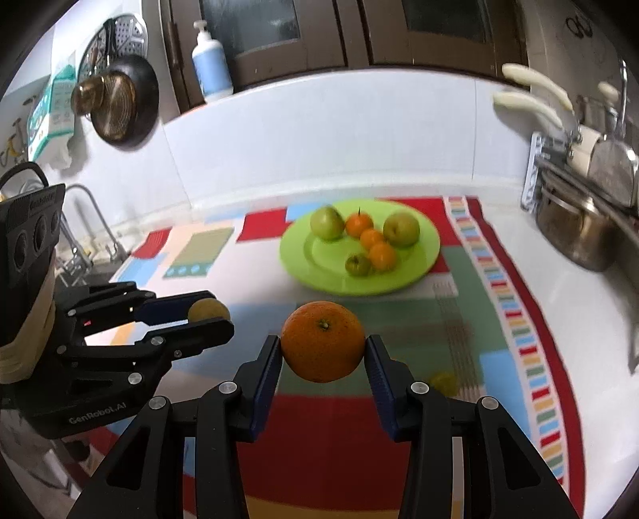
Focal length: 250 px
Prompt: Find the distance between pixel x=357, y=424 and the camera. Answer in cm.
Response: 17.1 cm

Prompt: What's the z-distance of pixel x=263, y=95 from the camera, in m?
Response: 0.326 m

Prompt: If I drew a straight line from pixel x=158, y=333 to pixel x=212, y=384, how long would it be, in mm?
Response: 137 mm

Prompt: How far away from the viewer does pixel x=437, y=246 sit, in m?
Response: 0.290 m

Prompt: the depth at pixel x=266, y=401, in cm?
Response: 8.0 cm

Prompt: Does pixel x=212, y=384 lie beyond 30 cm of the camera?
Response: no

